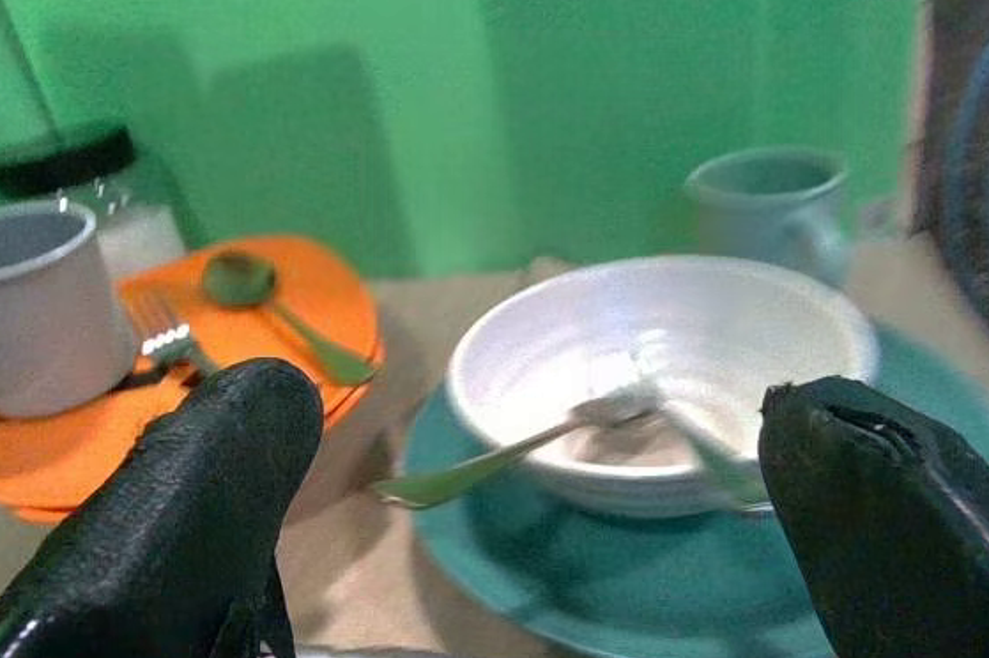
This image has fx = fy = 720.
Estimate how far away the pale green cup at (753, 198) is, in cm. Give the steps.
True span ≈ 8.5 cm
Endpoints: (687, 180), (840, 222)
Apparent span = sqrt((840 - 687)^2 + (222 - 180)^2) = 159 px
Depth = focal length * true span / apparent span = 720 * 8.5 / 159 = 38.5 cm
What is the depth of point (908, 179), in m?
0.46
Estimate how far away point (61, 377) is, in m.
0.33
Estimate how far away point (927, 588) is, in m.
0.07
